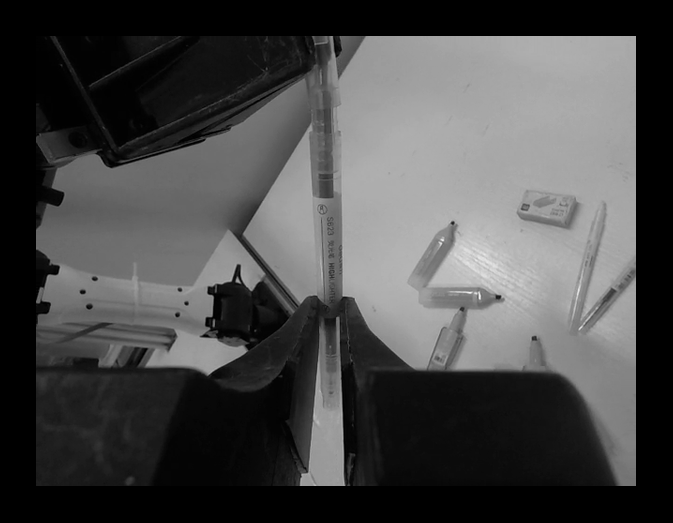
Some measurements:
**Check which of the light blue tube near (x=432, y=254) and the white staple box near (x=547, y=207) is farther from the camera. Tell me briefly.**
That would be the light blue tube.

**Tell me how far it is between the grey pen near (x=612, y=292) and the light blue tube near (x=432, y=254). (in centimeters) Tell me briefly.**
Estimated: 20.2 centimeters.

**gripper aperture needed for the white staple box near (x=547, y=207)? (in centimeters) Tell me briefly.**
About 3.6 centimeters, judging by the image.

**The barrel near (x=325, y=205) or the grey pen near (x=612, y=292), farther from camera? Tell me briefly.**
That's the grey pen.

